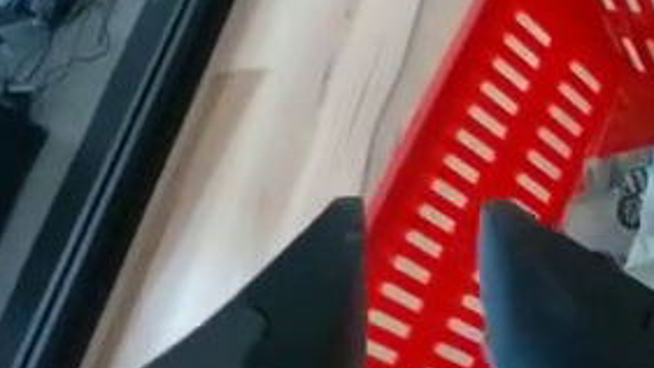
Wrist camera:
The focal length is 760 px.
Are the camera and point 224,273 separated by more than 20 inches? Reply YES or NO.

NO

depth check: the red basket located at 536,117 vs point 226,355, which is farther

the red basket located at 536,117

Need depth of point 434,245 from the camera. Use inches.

approx. 7.5 inches

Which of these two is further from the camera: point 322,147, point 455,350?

point 322,147

